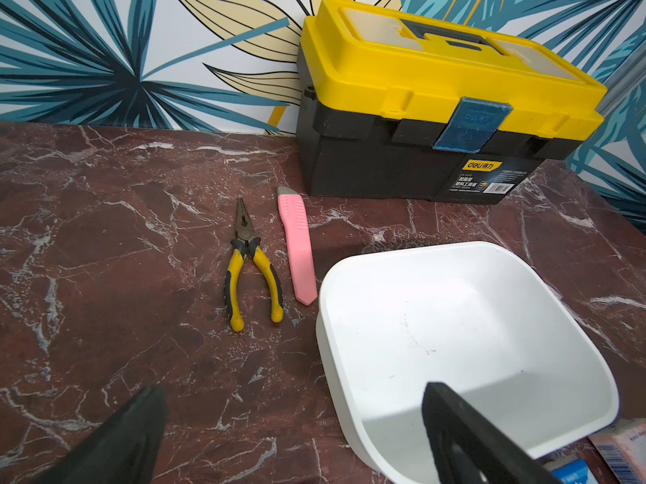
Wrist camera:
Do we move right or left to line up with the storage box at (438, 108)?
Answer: right
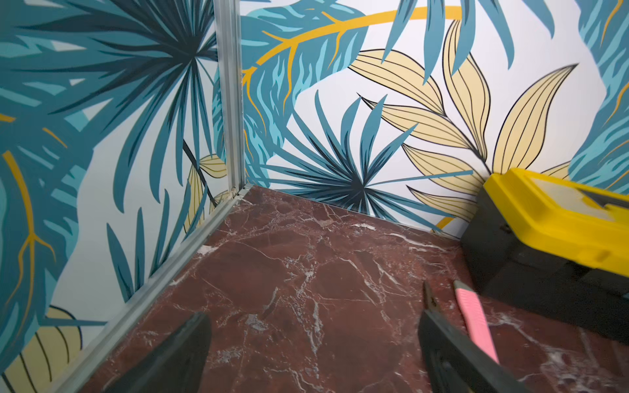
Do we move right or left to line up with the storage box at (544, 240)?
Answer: right
